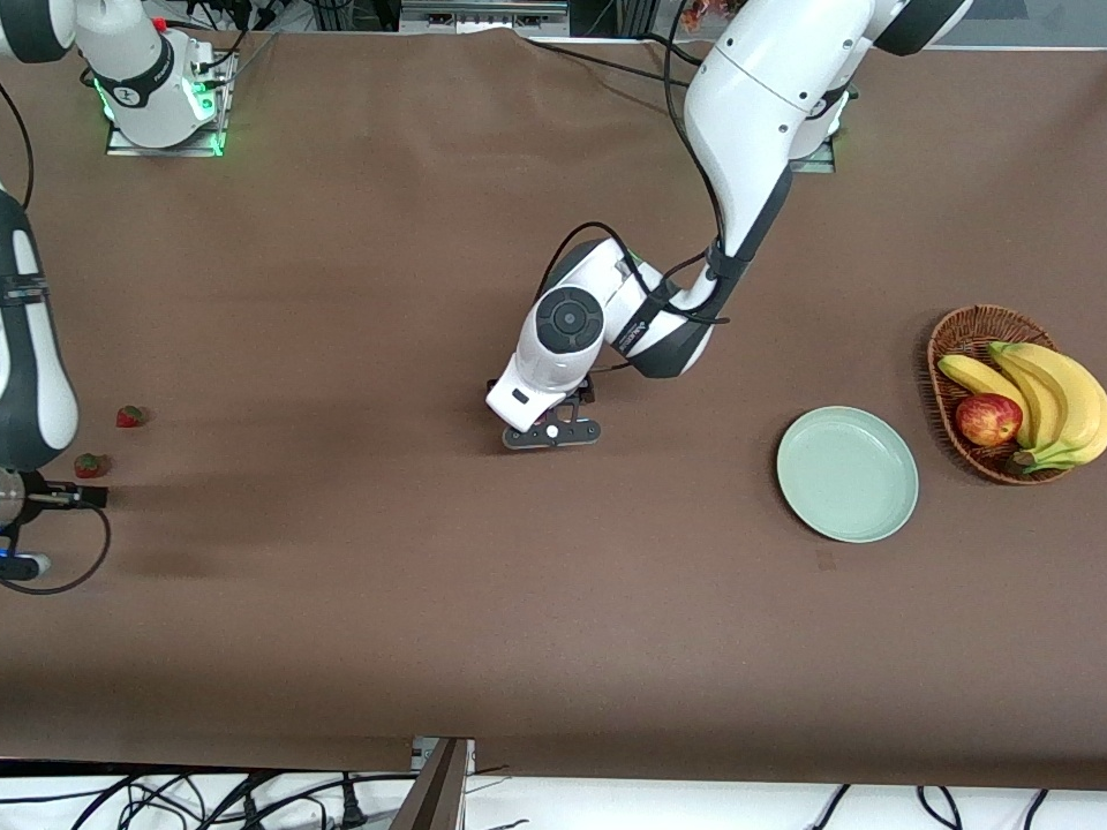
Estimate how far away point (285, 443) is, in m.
1.097
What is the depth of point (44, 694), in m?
0.986
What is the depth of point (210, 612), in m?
1.018
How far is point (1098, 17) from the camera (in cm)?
238.2
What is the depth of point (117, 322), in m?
1.160
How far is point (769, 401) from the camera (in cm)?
111.8
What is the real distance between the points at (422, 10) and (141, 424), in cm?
164.3
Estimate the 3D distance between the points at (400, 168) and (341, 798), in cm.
93.2
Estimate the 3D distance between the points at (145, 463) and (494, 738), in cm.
61.7
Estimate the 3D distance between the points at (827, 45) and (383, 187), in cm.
74.2
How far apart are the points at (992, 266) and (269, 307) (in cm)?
114.1
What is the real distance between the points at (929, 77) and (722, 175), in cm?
89.8
